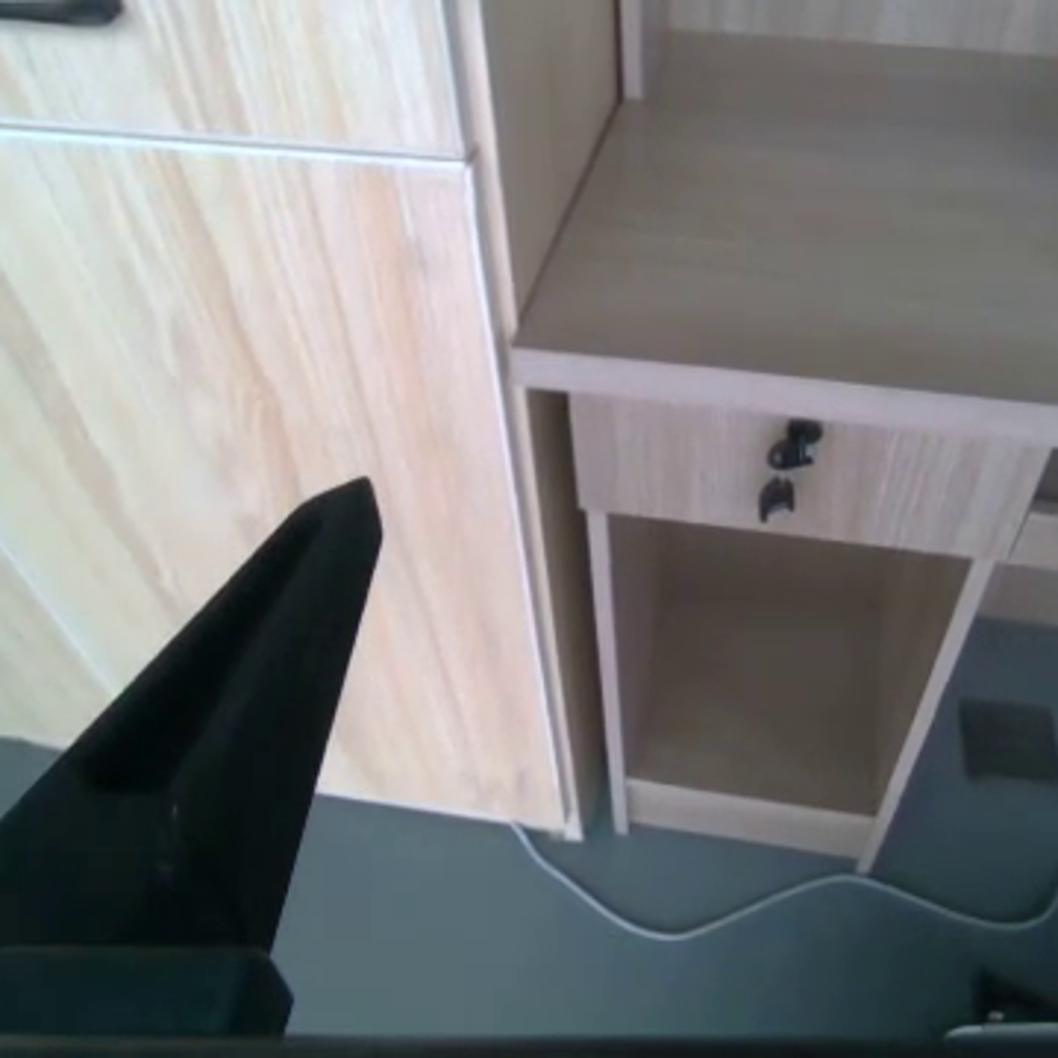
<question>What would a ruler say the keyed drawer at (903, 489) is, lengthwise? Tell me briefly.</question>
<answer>The longest visible dimension of the keyed drawer at (903, 489) is 0.284 m.</answer>
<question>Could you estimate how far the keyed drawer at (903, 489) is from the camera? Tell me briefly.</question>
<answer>The estimated depth of the keyed drawer at (903, 489) from the camera is 0.602 m.</answer>
